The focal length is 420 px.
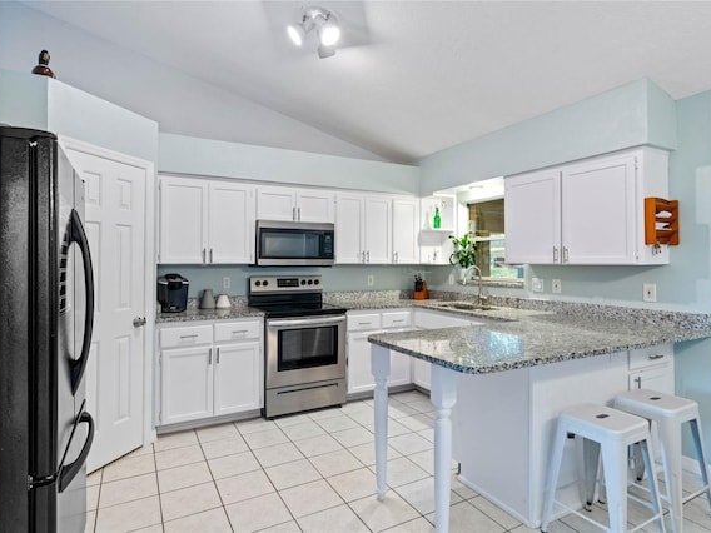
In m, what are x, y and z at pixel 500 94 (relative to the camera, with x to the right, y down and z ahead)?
(1.05, -1.25, 3.06)

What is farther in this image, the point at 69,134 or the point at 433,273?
the point at 433,273

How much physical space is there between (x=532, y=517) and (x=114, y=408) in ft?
8.34

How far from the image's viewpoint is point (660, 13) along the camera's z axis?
2086mm

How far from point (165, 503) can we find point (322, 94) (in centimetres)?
322

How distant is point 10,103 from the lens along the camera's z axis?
233 cm

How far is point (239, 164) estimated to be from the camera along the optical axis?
12.1 feet

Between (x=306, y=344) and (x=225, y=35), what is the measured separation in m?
2.49

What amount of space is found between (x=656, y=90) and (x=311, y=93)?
258cm

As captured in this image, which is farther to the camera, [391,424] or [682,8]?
[391,424]

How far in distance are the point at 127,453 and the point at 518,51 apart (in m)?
3.62

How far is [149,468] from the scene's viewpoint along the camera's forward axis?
2688mm

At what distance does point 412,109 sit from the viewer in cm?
363

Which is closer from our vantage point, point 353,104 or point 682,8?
point 682,8

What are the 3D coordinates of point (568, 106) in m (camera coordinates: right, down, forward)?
(1.51, -1.12, 2.96)

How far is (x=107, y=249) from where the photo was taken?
2.71 metres

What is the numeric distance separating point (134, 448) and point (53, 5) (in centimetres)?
332

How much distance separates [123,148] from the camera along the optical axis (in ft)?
9.28

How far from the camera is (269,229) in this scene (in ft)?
12.4

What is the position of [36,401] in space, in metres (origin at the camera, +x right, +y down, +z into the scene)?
(-0.81, 0.34, 1.09)

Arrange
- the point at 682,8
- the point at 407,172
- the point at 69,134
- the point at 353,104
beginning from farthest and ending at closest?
the point at 407,172 → the point at 353,104 → the point at 69,134 → the point at 682,8

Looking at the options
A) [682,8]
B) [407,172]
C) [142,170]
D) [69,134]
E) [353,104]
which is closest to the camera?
[682,8]

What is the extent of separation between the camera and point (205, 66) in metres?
3.73
